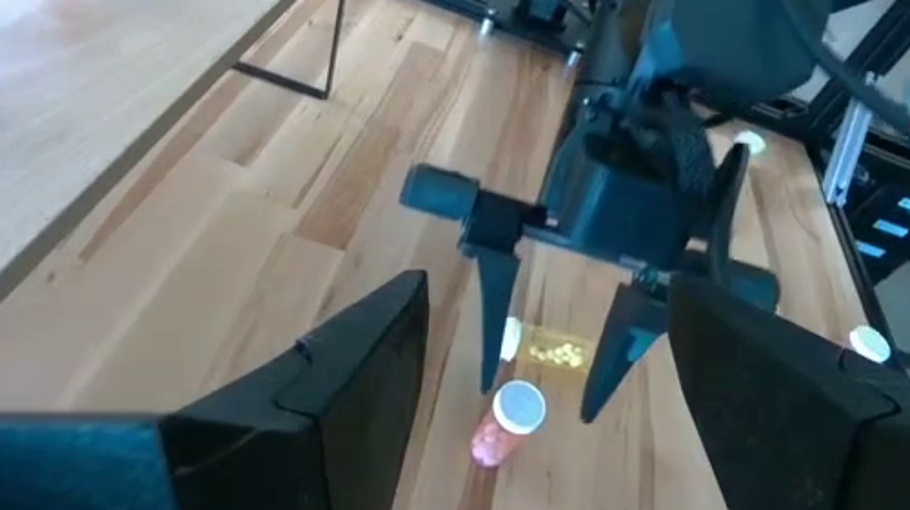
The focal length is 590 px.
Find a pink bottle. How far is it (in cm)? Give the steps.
Position in the image: (514, 418)
Edges: (490, 409), (521, 440)
Size in the image = √((521 - 490)² + (440 - 409)²) = 44 px
Physical size ≈ 2.2 cm
Depth = focal length · physical size / size in the image = 590 · 2.2 / 44 = 29.5 cm
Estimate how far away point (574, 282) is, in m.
0.455
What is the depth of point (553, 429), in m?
0.371
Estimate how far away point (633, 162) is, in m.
0.230
